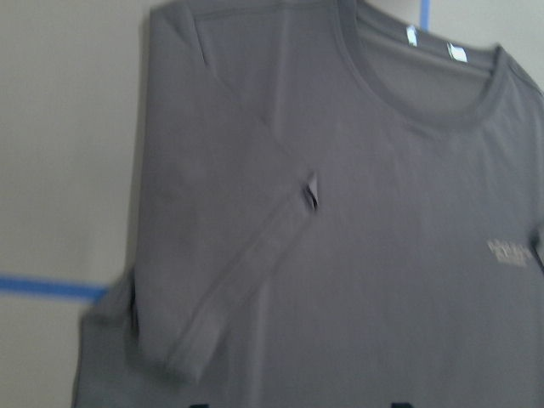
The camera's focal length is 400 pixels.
Find the distance between the point at <399, 393> and the camera. I need it in cm.
=> 30.3
What's the z-distance of the point at <28, 80> from the camera (cm)?
=> 24.6
For this image, is the camera closer to the point at <541, 349> or not, when compared with the point at <249, 72>? (yes/no)
=> no
Need depth of the point at <159, 266> from the camera. I need it in cm.
=> 25.1
Looking at this photo, what's the depth of the point at <344, 192> (cm)?
=> 31.4
How far away from the viewer does the point at <238, 13> sit (cm)?
=> 30.7
